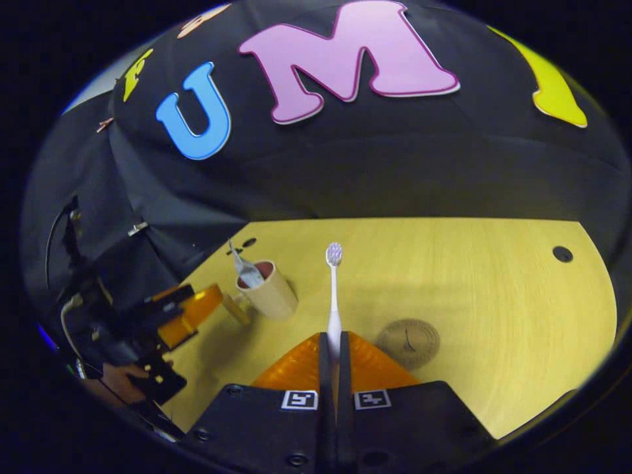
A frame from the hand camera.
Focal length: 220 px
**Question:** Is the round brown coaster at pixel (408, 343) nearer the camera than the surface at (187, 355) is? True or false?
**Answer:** true

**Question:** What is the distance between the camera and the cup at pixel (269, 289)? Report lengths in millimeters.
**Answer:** 312 millimeters

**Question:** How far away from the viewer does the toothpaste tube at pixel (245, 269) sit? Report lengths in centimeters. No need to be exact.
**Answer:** 30 centimeters

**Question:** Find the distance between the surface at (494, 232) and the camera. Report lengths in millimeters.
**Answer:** 341 millimeters

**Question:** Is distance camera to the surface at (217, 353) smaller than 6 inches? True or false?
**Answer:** false

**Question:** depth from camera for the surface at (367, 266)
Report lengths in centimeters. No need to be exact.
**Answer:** 41 centimeters

